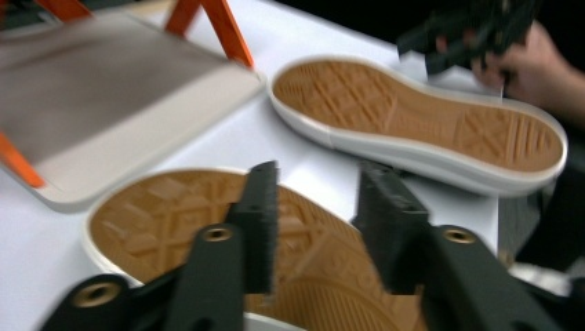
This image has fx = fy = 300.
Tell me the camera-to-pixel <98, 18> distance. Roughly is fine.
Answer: Estimated at 0.39 m.
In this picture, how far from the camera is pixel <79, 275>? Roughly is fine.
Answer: It's about 0.18 m away.
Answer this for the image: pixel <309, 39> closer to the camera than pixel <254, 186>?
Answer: no
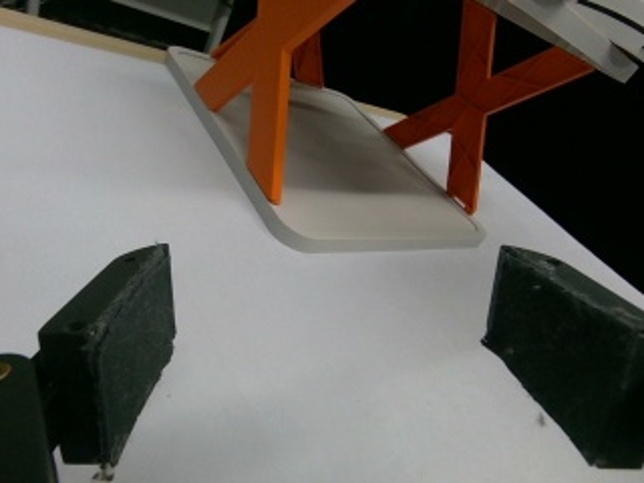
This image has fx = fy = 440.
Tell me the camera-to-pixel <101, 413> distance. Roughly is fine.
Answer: Estimated at 0.07 m.
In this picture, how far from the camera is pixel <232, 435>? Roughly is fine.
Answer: It's about 0.16 m away.
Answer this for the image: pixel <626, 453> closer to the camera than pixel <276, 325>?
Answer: yes
